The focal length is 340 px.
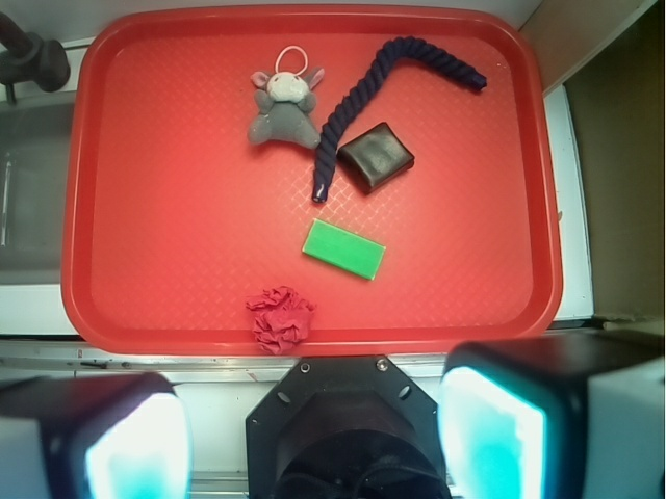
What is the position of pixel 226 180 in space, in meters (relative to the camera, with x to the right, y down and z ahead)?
(-0.074, -0.061, 0.283)

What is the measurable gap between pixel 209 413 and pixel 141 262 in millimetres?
134

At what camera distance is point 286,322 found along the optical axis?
22.6 cm

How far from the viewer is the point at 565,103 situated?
0.31 metres

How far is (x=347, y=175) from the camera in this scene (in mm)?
284

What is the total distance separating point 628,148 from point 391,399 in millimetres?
276

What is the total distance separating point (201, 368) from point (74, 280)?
12.1cm

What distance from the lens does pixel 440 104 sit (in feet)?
0.96

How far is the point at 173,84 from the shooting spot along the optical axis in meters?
0.29

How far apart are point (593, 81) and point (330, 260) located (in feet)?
0.93

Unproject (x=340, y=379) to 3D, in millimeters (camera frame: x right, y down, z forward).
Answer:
(18, 94, 255)

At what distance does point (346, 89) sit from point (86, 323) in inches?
11.13

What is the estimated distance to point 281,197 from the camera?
28.3 centimetres

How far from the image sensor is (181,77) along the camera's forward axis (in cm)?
29.0

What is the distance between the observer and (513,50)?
11.55 inches

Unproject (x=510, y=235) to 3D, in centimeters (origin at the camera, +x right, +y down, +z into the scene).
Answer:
(16.4, -1.6, 28.5)

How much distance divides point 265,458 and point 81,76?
0.35m

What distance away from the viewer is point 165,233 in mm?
279
